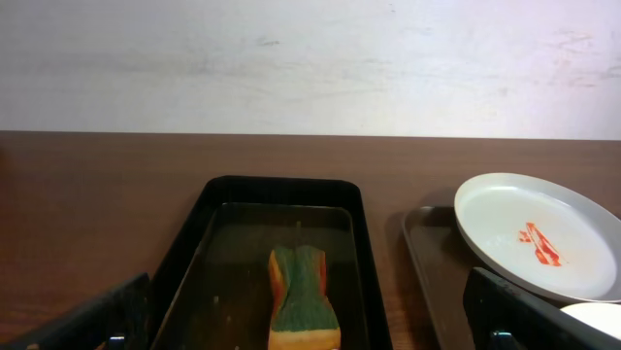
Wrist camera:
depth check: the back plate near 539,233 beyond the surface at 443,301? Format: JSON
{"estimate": true}

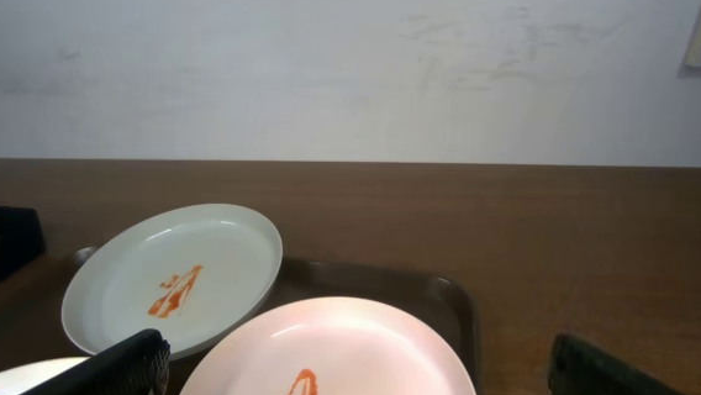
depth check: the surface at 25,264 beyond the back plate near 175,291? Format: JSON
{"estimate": true}

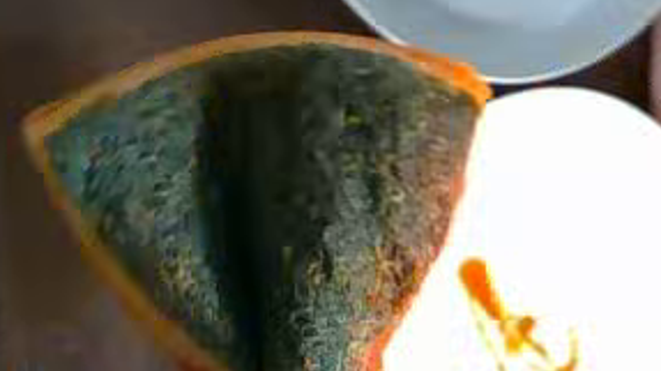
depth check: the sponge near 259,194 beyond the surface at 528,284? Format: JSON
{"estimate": false}

